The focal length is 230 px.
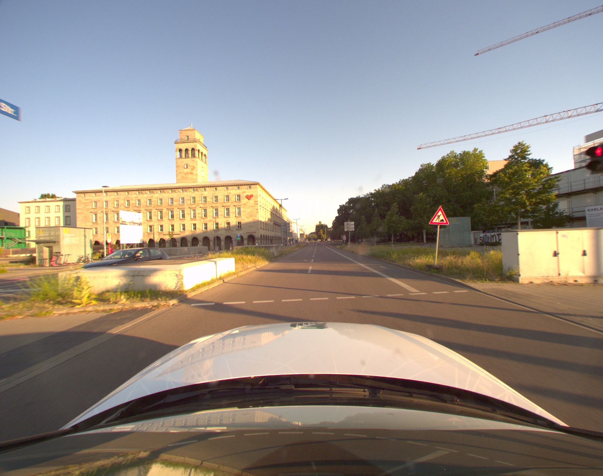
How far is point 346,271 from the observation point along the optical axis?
11.9 m

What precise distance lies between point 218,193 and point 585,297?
242 ft

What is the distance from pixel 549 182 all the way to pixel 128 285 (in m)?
42.7

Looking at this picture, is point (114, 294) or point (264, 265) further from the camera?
point (264, 265)

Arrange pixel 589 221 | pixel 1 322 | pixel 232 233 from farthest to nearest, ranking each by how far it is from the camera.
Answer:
pixel 232 233
pixel 589 221
pixel 1 322

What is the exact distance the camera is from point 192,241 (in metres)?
73.1

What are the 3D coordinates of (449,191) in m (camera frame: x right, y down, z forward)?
(40.50, -12.47, 63.43)

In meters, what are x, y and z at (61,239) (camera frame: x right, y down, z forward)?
(-26.61, 0.35, 24.64)

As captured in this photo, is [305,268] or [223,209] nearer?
[305,268]

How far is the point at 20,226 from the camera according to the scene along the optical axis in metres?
76.0

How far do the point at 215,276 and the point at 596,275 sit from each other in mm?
12581

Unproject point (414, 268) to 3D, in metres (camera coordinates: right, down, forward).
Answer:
(5.32, 1.56, 11.03)

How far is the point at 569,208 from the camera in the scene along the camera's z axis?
86.0 feet

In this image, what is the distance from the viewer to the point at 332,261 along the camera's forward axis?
17.9 meters

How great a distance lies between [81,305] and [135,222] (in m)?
35.4

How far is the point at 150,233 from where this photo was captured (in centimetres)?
7066

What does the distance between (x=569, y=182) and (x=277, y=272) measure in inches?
1420

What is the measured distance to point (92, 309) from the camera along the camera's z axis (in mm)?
5228

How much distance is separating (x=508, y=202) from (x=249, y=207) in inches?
2539

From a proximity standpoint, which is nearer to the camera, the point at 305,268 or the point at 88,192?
the point at 305,268

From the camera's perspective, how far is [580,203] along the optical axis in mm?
25203

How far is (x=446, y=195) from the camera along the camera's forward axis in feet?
194

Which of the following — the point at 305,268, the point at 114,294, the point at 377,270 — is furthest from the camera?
the point at 305,268
